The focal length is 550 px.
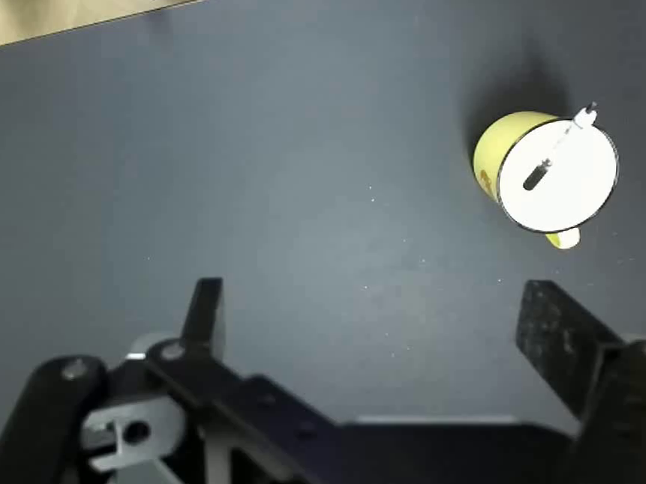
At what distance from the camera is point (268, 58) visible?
1.644 feet

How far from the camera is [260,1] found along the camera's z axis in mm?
483

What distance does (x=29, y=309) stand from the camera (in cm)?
58.2

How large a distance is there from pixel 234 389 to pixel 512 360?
0.590 m

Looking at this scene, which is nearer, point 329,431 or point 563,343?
point 329,431

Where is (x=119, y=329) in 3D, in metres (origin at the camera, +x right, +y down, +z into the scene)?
(-0.226, 0.097, 0.596)

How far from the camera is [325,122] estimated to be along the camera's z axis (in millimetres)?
525

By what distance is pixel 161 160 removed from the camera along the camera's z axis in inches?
20.87

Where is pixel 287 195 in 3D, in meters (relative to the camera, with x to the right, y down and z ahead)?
(-0.036, -0.047, 0.550)

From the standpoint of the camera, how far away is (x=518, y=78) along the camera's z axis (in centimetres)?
52.1

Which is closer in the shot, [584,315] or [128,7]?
[584,315]

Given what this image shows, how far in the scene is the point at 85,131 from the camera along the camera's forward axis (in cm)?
51.5

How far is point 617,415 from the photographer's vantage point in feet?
0.308

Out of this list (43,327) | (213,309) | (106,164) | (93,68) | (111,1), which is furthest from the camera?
(111,1)

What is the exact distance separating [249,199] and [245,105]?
94mm

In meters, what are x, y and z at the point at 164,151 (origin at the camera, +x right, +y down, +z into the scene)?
(-0.156, -0.089, 0.527)

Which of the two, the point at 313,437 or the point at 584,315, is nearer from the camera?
the point at 313,437

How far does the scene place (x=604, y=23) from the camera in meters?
0.509

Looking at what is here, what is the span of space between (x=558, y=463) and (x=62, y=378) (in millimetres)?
85

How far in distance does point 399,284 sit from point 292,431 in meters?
0.514

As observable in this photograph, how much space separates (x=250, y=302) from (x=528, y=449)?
511 mm

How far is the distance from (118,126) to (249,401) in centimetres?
48.3

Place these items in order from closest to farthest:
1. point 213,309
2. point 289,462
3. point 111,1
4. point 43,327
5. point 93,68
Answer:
point 289,462 → point 213,309 → point 93,68 → point 43,327 → point 111,1
